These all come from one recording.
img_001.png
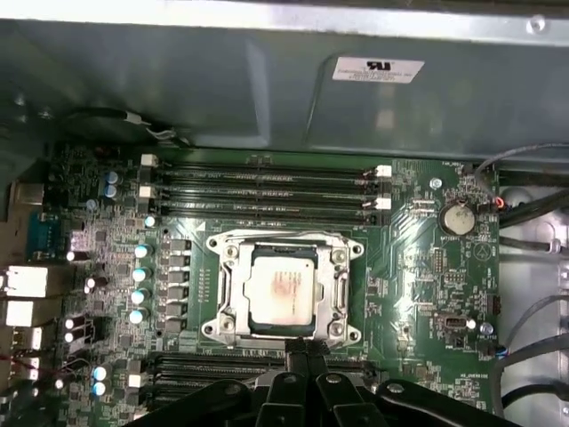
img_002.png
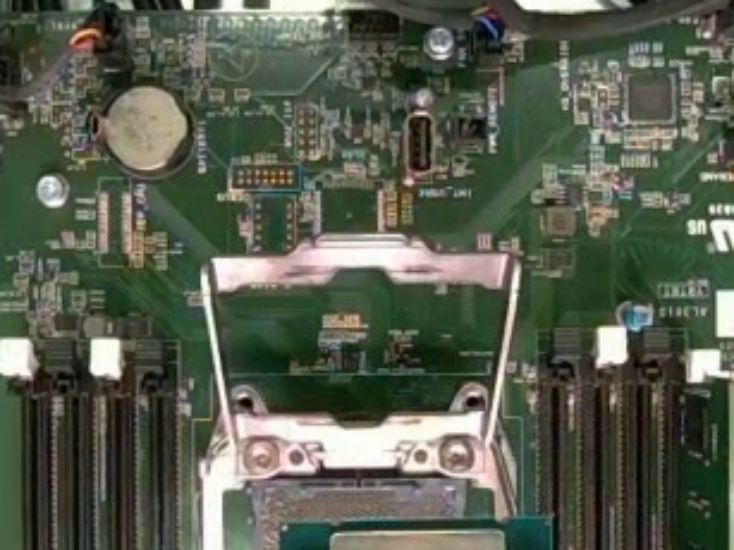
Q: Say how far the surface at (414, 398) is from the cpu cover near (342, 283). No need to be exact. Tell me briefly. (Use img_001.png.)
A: Around 0.12 metres.
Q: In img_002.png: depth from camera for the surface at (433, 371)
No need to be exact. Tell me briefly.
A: 0.23 metres from the camera.
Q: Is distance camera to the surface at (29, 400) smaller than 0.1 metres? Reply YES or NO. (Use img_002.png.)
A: NO
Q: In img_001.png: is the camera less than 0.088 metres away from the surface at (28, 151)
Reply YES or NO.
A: NO
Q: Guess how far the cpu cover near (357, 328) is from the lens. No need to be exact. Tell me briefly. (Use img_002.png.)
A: 0.23 metres from the camera.
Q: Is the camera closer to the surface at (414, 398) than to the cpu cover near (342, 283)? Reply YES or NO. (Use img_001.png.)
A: YES
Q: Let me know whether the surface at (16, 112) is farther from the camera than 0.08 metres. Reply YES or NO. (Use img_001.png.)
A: YES
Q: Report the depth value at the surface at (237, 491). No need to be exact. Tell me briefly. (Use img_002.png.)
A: That's 0.23 metres.
